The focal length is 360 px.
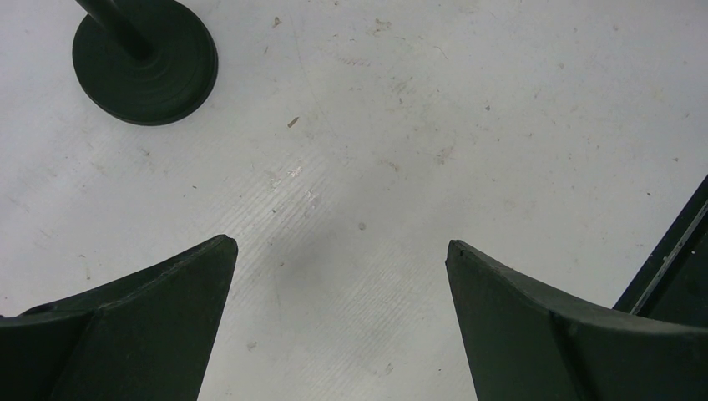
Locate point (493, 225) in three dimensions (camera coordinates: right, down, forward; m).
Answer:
(0.133, 0.020, 0.339)

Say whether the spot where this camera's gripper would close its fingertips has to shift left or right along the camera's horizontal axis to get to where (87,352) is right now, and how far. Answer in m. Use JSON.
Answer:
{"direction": "left", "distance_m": 0.045}

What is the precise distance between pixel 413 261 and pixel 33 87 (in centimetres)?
35.0

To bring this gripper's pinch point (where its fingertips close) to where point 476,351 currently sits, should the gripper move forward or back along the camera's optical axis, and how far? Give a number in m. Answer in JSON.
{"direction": "back", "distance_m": 0.036}

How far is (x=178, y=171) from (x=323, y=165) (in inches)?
4.83

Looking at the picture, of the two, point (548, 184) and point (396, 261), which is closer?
point (396, 261)

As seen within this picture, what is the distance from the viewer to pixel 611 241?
35.6cm

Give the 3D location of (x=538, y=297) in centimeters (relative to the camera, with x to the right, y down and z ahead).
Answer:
(4.4, 2.2, 8.5)

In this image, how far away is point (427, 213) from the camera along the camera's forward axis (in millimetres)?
331

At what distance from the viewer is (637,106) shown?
0.370 meters

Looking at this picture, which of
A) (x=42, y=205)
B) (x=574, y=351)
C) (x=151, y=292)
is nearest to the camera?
(x=574, y=351)

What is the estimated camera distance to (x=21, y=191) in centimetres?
28.5

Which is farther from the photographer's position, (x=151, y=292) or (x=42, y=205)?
(x=42, y=205)

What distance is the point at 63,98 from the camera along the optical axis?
0.965 ft

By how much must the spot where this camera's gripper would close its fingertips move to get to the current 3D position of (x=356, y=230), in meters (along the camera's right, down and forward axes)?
(0.009, 0.006, 0.172)

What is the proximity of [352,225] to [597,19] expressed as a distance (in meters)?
0.334

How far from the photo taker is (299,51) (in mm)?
325

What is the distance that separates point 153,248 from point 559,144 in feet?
1.268

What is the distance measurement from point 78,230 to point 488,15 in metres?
0.416

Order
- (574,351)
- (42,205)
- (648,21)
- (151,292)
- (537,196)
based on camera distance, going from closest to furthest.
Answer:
(574,351)
(151,292)
(42,205)
(537,196)
(648,21)

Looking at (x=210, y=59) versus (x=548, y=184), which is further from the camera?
(x=548, y=184)

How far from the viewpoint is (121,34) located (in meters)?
0.255

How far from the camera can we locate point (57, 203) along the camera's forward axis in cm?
28.8

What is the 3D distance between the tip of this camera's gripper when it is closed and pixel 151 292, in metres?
0.076

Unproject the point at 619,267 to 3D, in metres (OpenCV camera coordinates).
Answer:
(0.266, 0.062, 0.355)

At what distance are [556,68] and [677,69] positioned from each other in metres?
0.142

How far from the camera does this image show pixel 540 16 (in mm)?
362
